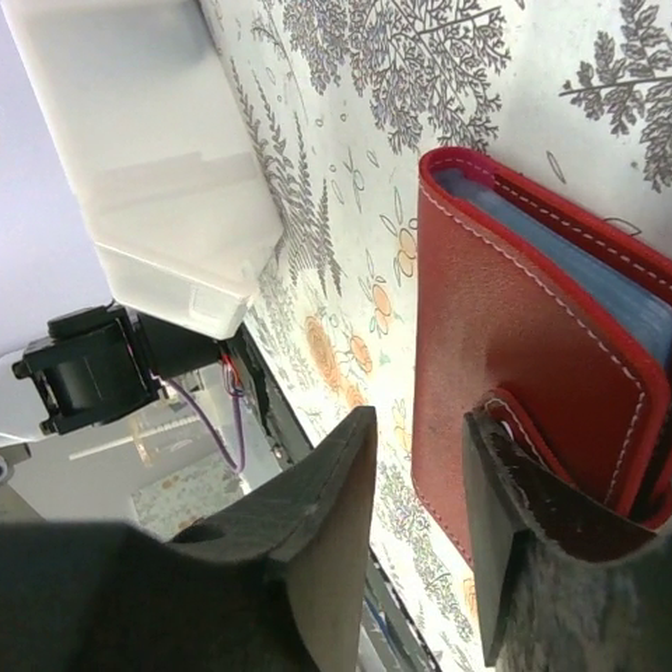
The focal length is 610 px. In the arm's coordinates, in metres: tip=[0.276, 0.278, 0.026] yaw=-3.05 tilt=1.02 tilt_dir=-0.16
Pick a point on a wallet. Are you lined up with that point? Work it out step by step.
Wallet: pixel (577, 329)
Spot straight below the gripper: (444, 406)
Offset right in the image ≈ 0.037 m
Offset up in the image ≈ 0.046 m
Image right, in the arm's axes = (cos(yaw), sin(yaw)) = (cos(-3.05), sin(-3.05)) = (-0.996, -0.091)
Image up, in the arm's axes = (-sin(yaw), cos(yaw)) = (0.091, -0.996)
Move = offset right × image right + offset up × image up = 0.037 × (-0.996, -0.091) + 0.046 × (0.091, -0.996) = (-0.033, -0.049) m
Goal = tip + move = (0.276, 0.278) + (-0.033, -0.049) = (0.243, 0.229) m
Length of the move = √((-0.033)² + (-0.049)²) = 0.059 m
Lined up (within 0.02 m)? 0.059 ≥ 0.02, so no
